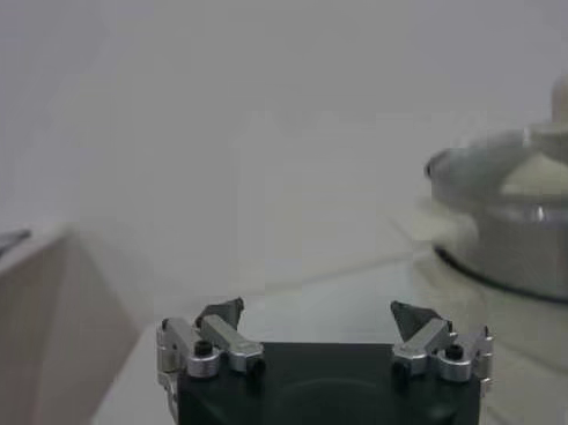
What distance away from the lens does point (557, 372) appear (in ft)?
0.84

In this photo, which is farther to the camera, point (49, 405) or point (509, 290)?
point (49, 405)

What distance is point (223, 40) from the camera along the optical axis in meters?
0.57

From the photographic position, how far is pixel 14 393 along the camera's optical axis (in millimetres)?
714

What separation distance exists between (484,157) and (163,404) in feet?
1.54

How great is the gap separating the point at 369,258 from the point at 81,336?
532 millimetres

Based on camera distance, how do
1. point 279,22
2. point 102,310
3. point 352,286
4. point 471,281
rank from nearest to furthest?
point 471,281
point 279,22
point 352,286
point 102,310

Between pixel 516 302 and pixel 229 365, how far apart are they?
0.694 ft

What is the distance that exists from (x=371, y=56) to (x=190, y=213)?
38.3 centimetres

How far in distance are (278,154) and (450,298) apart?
38.4 cm

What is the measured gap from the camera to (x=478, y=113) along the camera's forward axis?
602mm

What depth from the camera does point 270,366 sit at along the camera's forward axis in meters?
0.15

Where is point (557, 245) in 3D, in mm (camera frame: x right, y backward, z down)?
(166, -221, 20)

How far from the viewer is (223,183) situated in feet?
2.06

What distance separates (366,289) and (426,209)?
12.37 inches

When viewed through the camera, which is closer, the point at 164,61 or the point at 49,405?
the point at 164,61

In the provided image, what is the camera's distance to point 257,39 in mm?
572

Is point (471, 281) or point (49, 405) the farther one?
point (49, 405)

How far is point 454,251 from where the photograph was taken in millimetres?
306

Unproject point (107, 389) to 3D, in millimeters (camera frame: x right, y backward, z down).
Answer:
(-328, -718, 330)

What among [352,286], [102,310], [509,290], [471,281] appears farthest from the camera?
[102,310]

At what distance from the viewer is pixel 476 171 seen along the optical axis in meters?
0.40

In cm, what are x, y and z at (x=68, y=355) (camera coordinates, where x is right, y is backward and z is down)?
(-38.7, -70.0, 25.7)
